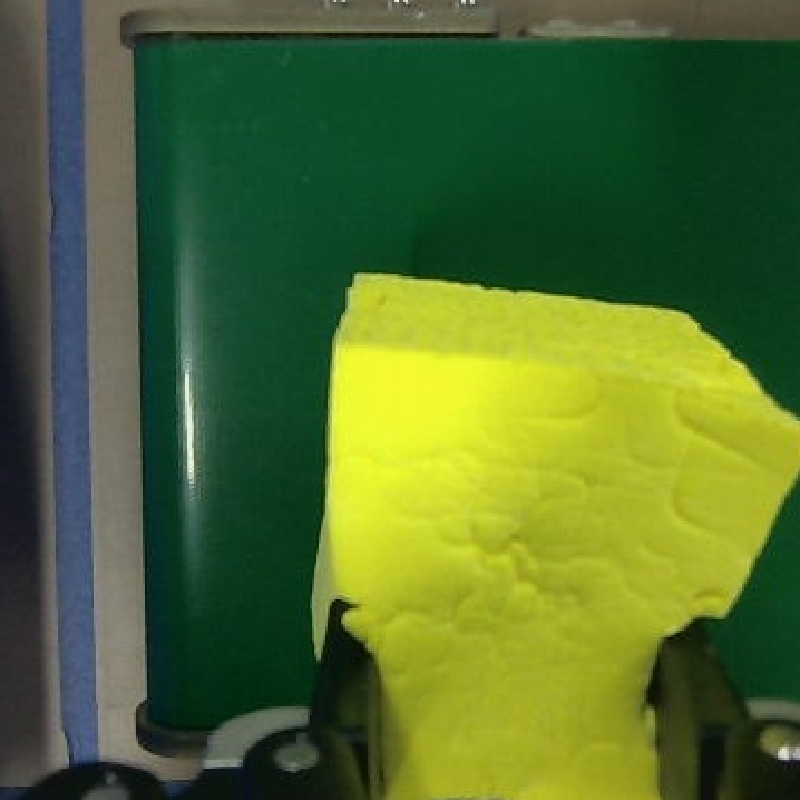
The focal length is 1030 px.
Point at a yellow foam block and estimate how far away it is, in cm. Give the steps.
Position in the image: (562, 475)
Endpoints: (323, 533), (744, 582)
Size in the image = sqrt((744 - 323)^2 + (582 - 533)^2) = 424 px
True size: about 5.6 cm
Distance = focal length * true size / size in the image = 1030 * 5.6 / 424 = 13.6 cm
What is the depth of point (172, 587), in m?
0.225
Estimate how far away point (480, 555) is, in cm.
13.5
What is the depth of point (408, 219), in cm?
22.2
